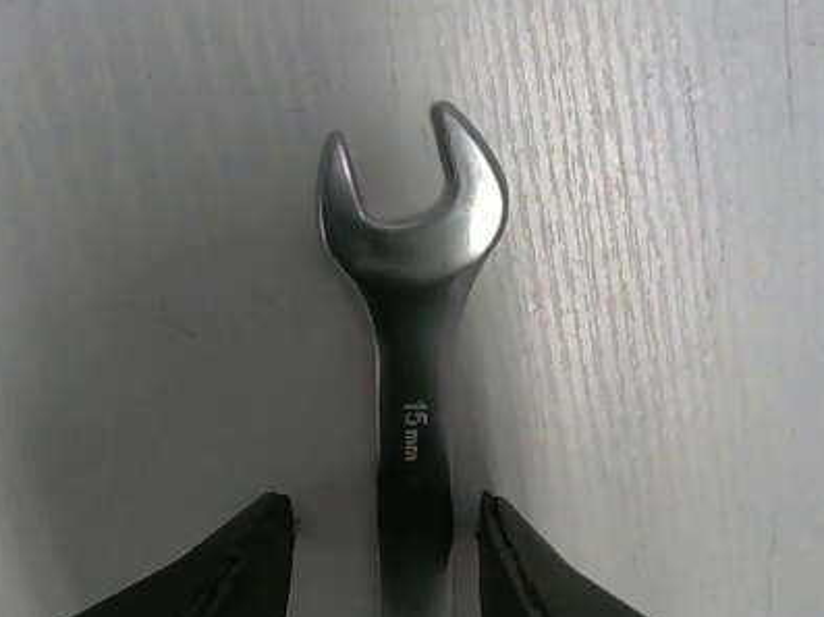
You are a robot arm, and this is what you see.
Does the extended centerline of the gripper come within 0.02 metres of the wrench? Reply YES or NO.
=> NO.
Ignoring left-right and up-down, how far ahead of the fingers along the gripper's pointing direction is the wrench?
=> About 0.019 metres.
